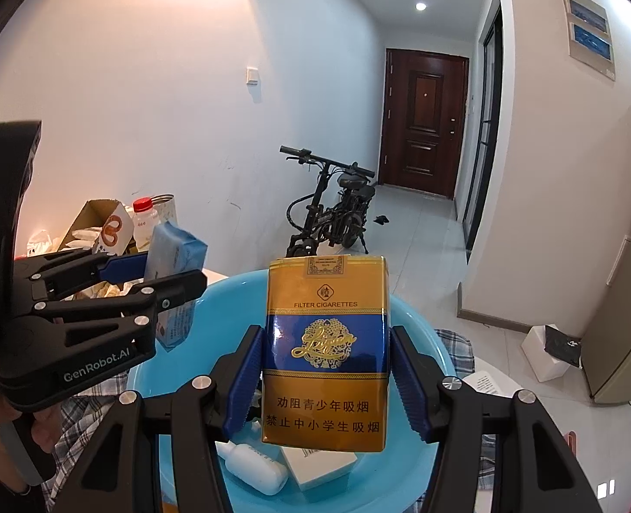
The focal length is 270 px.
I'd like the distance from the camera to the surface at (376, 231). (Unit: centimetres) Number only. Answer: 247.2
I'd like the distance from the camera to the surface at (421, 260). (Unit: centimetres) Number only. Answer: 203.7
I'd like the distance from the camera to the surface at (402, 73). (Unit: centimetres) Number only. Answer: 293.9
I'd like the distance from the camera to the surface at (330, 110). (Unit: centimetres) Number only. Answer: 193.0
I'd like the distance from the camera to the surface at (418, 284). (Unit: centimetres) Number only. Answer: 175.9
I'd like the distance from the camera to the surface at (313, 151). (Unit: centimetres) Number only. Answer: 187.6
